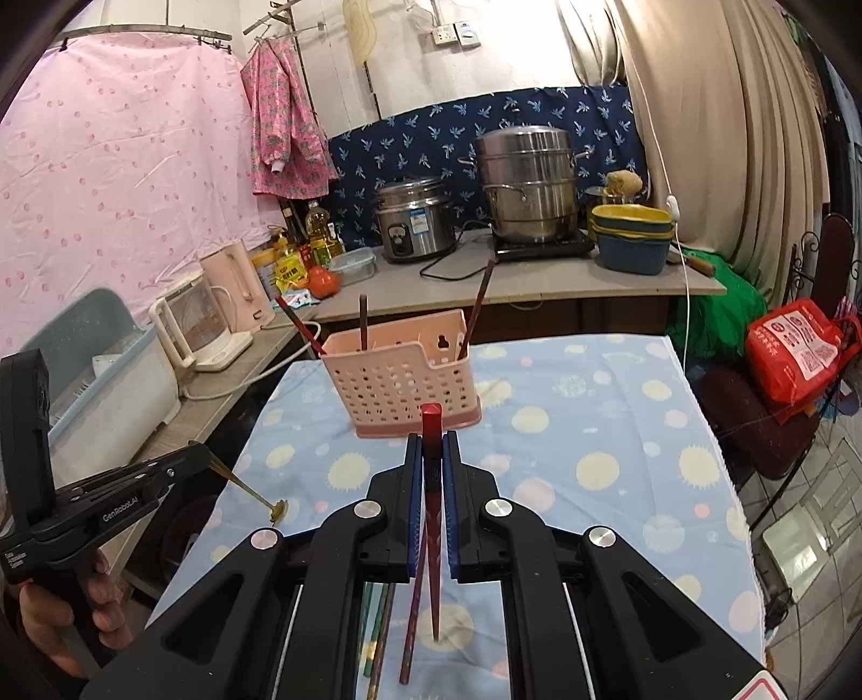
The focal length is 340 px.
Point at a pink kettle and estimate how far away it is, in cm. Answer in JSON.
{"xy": [229, 271], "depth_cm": 68.7}
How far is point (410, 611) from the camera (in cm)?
25.3
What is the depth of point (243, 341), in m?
0.69
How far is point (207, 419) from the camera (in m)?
0.50
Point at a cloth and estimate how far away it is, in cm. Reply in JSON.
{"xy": [591, 431], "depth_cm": 39.0}
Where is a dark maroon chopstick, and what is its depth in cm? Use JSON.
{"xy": [468, 336], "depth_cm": 42.3}
